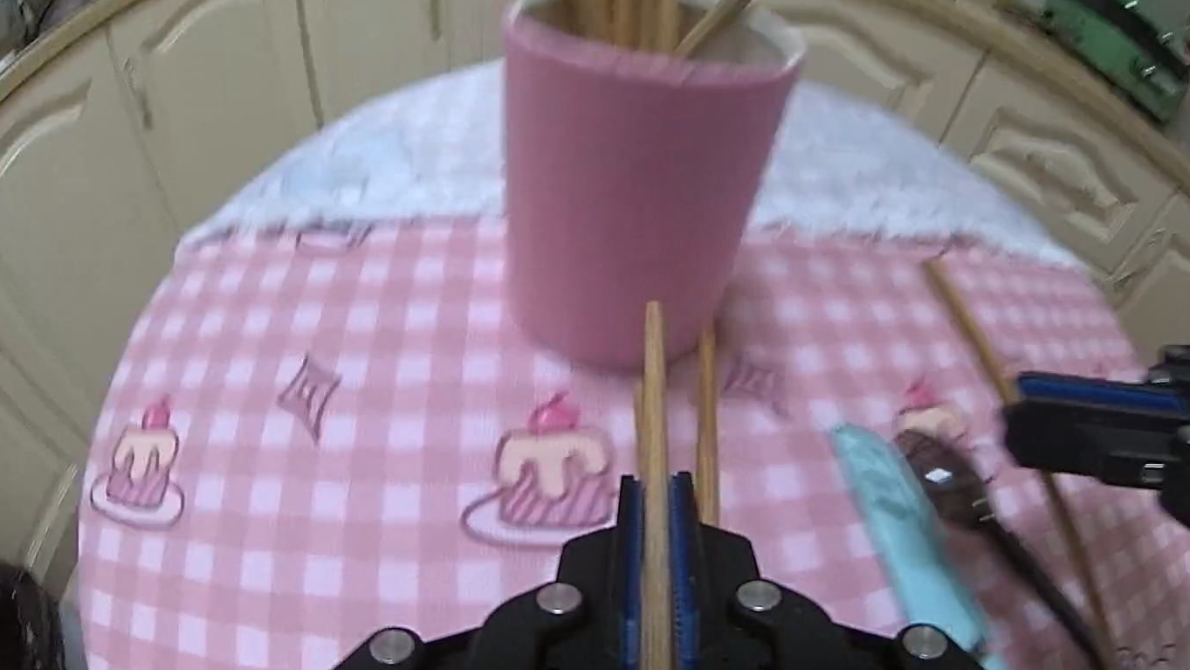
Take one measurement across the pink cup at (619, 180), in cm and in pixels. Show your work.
True size ≈ 7.0 cm
Endpoints: (505, 166), (755, 198)
Apparent size = √((755 - 505)² + (198 - 166)²) = 252 px
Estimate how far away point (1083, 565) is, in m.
0.113
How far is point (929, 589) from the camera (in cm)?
14.6
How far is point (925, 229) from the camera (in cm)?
26.8
